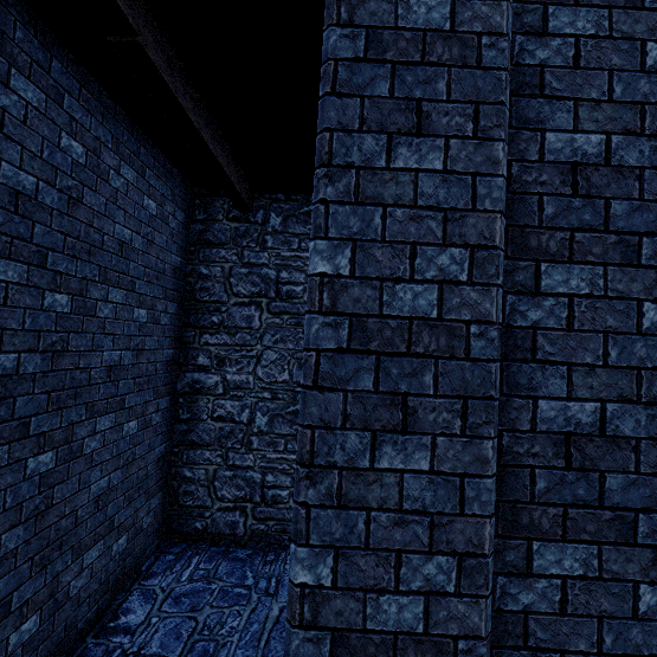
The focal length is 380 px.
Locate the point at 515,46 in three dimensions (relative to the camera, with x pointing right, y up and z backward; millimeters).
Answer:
(1075, 1616, -2124)

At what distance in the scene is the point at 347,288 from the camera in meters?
1.89

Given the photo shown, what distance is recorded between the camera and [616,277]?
80.7 inches

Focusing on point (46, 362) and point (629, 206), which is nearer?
point (629, 206)

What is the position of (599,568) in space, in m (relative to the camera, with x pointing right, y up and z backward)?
(1.44, -1.27, -1.98)

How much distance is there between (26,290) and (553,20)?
4289 mm

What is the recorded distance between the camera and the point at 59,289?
3676mm

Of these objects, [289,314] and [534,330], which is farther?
[289,314]

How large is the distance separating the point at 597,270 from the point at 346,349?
147 cm

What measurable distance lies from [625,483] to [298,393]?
16.1 ft

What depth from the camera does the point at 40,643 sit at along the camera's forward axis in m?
3.75

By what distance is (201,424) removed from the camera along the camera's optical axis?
21.2 feet

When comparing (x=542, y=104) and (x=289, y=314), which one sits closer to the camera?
(x=542, y=104)

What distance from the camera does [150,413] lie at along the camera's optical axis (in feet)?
18.5

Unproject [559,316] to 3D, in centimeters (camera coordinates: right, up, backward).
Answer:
(127, 7, -205)

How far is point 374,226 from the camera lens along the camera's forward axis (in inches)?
74.7

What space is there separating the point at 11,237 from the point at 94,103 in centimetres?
182

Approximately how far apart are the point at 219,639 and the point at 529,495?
4231 mm

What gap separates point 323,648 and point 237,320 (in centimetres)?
522

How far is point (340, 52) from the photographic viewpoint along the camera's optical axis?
1.94 m

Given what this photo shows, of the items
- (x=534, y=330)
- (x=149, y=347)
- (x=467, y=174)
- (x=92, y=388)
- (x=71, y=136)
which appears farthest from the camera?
(x=149, y=347)

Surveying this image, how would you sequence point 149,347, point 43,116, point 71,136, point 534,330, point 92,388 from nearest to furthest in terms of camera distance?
point 534,330 → point 43,116 → point 71,136 → point 92,388 → point 149,347

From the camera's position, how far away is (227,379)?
6.48 meters
